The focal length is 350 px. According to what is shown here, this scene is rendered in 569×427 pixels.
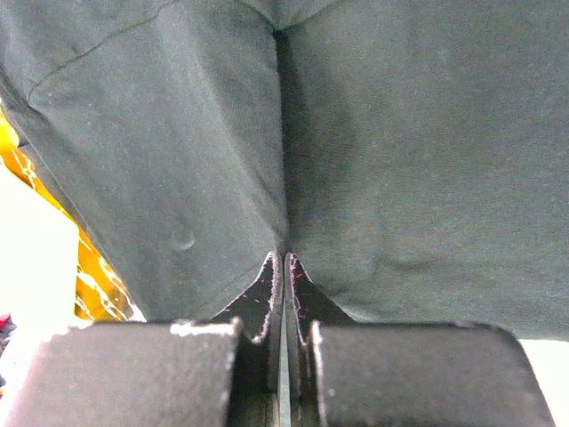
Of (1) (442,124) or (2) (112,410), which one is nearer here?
(2) (112,410)

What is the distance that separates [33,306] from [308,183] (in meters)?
0.348

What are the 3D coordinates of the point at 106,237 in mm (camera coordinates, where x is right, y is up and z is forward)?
(-152, -17, 289)

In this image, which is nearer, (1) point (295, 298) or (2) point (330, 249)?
(1) point (295, 298)

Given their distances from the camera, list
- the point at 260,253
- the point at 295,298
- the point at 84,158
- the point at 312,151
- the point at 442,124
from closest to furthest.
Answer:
the point at 295,298
the point at 442,124
the point at 312,151
the point at 260,253
the point at 84,158

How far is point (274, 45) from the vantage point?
17.5cm

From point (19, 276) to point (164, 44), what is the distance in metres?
0.290

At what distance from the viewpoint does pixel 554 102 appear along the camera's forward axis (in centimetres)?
13.8

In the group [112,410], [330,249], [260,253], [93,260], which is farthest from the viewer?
[93,260]

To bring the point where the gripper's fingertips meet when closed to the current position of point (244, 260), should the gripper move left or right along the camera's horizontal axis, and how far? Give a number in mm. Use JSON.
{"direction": "left", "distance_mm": 29}

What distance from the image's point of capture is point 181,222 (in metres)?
0.257

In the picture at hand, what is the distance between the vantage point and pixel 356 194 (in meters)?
0.192

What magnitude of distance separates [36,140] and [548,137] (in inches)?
13.01

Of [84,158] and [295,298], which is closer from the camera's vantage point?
[295,298]

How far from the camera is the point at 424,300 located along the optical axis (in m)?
0.200

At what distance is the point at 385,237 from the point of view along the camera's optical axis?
0.195 m

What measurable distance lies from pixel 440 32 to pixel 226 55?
102 millimetres

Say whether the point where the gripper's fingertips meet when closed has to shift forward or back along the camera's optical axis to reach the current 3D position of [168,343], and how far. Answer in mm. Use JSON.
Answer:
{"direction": "back", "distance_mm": 116}

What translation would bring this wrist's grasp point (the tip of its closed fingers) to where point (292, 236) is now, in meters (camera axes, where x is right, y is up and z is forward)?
(0.005, 0.007, 0.075)

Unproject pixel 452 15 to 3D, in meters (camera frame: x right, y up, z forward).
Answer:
(0.068, 0.083, 0.142)

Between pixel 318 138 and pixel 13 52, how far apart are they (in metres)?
0.241

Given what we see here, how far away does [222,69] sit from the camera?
0.181m

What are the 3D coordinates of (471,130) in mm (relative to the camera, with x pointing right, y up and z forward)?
(83, 39, 155)

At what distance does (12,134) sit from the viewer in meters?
0.321

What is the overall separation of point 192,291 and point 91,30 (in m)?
0.197

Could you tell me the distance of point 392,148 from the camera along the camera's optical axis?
17.4cm

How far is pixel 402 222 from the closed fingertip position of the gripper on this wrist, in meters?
0.076
